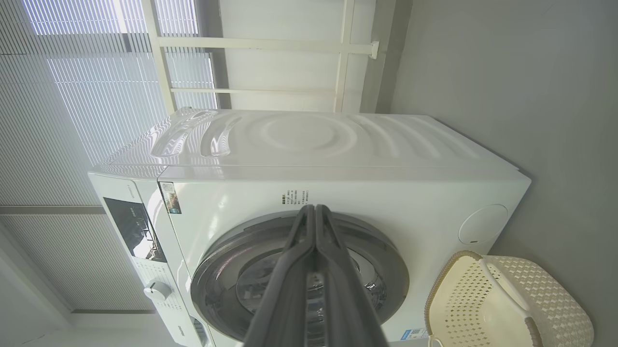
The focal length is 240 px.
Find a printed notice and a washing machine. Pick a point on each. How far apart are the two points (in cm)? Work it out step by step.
Printed notice: pixel (295, 196), depth ~ 42.3 cm
Washing machine: pixel (204, 188), depth ~ 41.0 cm
Gap across the image ~ 15.7 cm
Depth gap = 42.3 - 41.0 = 1.3 cm
Distance = sqrt(gap across the image**2 + depth gap**2) = sqrt(15.7**2 + 1.3**2) = 15.8 cm
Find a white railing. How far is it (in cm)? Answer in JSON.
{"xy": [342, 47], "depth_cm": 114.1}
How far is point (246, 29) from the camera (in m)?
1.11
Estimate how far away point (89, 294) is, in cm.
204.2
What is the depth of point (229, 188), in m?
0.41
